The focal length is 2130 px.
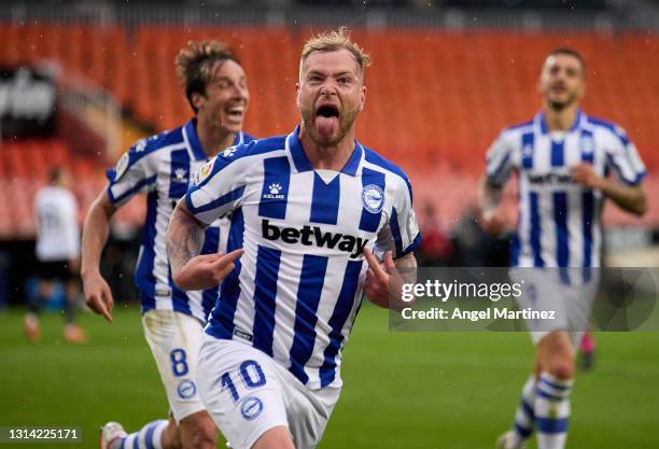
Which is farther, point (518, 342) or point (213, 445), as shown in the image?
point (518, 342)

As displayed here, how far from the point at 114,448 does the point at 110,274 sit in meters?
20.9

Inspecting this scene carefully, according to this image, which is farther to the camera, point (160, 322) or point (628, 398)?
point (628, 398)

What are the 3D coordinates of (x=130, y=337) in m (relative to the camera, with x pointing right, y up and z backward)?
(-2.46, -1.40, -26.45)

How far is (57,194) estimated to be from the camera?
89.9ft

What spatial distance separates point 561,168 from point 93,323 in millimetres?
18058

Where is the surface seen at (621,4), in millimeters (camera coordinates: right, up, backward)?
(6976, 5242, -50906)

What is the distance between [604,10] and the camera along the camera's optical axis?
5191 cm

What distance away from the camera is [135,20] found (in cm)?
4616

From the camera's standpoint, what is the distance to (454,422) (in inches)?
593

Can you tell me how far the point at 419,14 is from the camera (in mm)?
49031

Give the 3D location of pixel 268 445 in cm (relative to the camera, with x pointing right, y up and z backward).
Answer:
(-20, -72, -699)

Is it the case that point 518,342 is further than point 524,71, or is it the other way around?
point 524,71

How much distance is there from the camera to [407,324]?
50.1ft

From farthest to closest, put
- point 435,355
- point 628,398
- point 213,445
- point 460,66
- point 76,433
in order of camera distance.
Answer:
point 460,66
point 435,355
point 628,398
point 76,433
point 213,445

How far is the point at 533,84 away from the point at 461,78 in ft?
5.35

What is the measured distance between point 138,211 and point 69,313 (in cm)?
1091

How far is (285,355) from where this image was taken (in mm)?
7750

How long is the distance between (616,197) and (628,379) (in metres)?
7.78

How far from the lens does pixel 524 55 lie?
48.6 m

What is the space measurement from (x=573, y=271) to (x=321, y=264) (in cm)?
488

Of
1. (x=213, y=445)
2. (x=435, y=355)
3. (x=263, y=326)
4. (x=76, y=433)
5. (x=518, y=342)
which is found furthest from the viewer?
(x=518, y=342)

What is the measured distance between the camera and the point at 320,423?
7.96 metres
